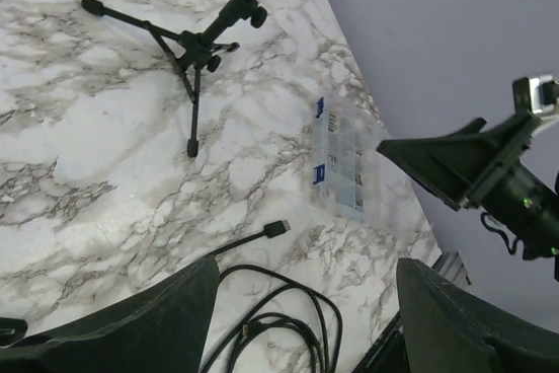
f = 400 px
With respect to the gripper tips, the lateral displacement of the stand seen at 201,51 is 13.6 cm to the left.
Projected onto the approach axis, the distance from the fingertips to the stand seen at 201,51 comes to 35.2 cm.
